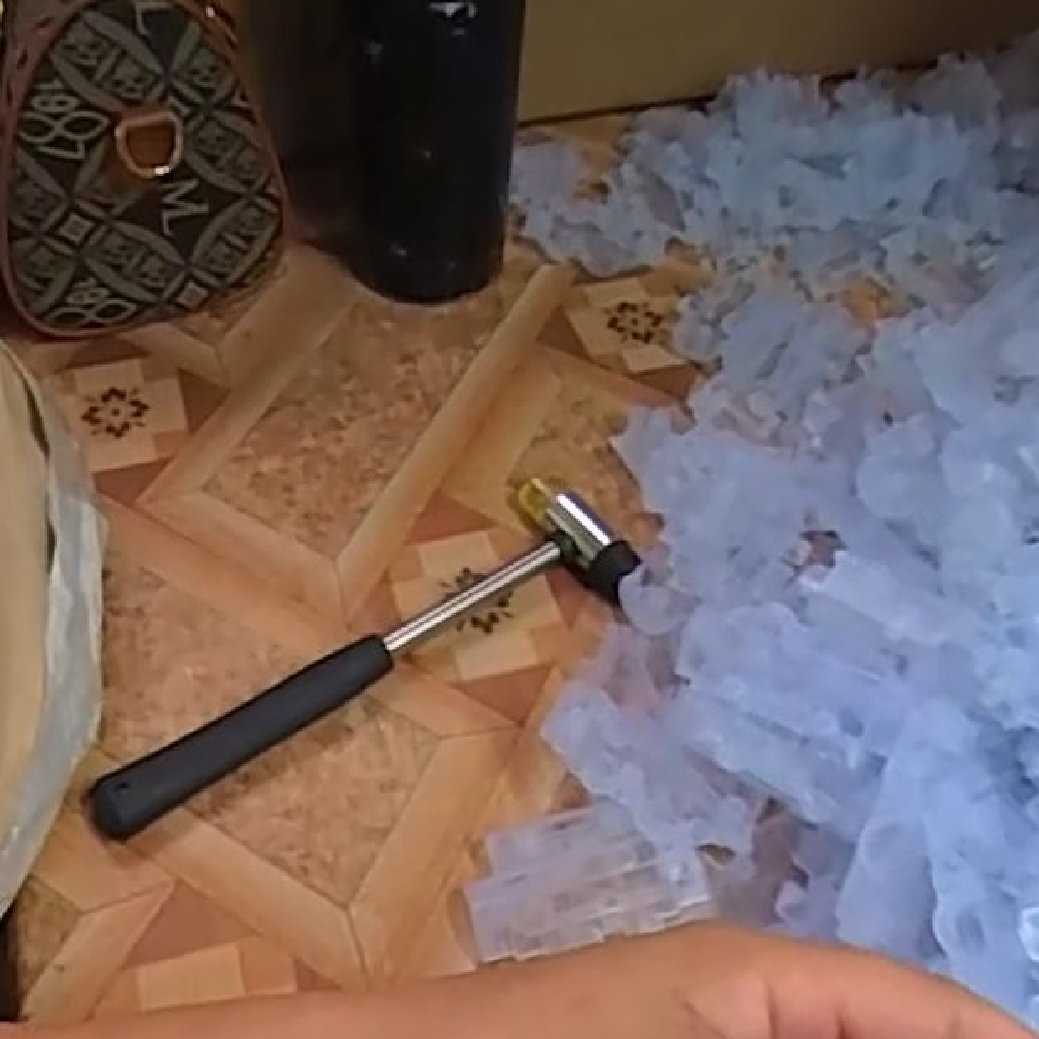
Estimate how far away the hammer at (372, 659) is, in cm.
41.6
